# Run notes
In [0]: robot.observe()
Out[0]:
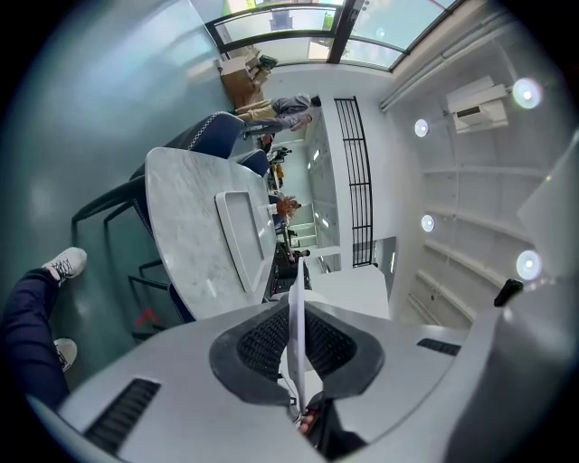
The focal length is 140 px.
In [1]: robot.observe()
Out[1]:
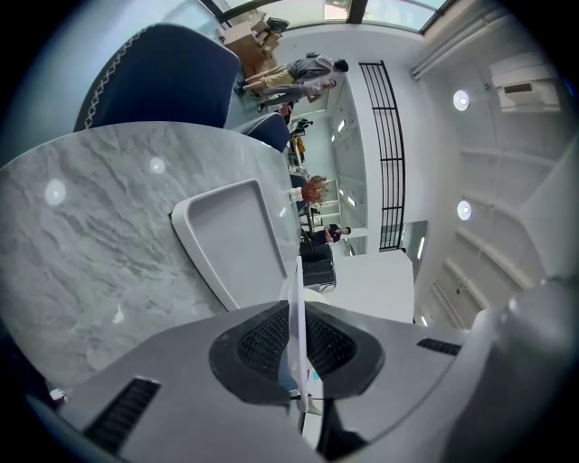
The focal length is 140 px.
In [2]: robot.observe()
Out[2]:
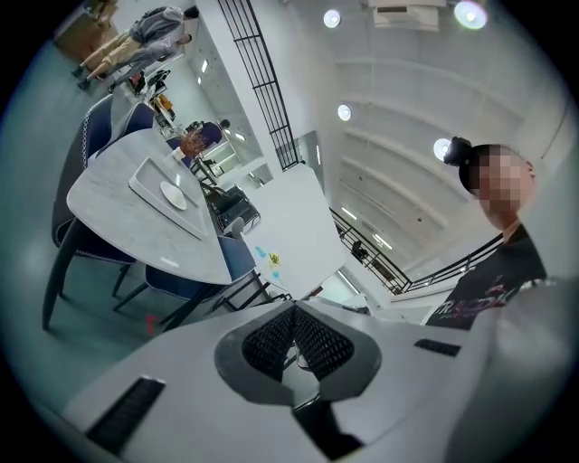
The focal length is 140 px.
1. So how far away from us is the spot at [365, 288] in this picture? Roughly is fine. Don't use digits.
Thirteen feet.
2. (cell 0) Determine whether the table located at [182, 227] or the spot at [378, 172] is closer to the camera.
The table located at [182, 227].
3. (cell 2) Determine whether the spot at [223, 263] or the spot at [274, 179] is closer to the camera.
The spot at [223, 263].
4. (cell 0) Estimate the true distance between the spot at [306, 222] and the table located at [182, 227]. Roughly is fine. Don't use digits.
Twenty-four feet.
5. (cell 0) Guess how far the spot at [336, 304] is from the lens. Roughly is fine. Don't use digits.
Eleven feet.
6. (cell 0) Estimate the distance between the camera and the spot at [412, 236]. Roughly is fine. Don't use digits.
Fourteen feet.
